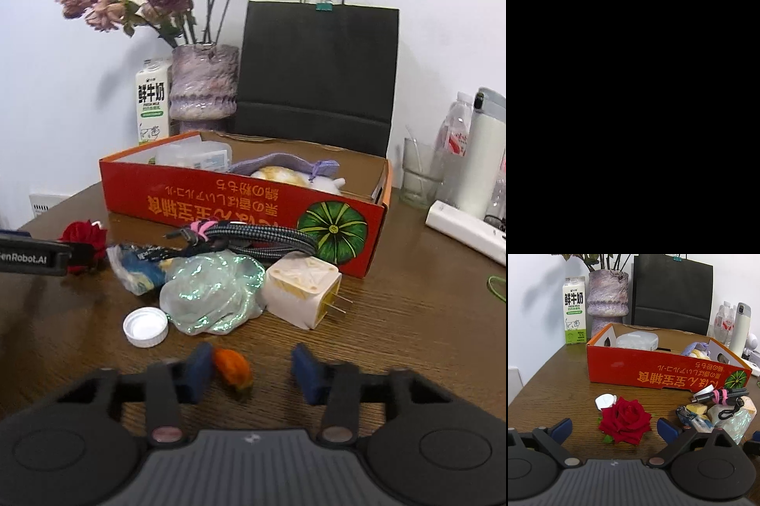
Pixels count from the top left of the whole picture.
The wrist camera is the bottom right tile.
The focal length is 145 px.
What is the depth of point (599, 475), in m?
0.050
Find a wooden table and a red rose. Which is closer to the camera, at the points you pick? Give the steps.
Wooden table: at (554, 380), depth ~ 27.3 cm
Red rose: at (625, 421), depth ~ 15.1 cm
Depths: 15.1 < 27.3
Closer to the camera: red rose
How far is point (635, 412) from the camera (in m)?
0.160
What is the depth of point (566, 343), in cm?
46.2
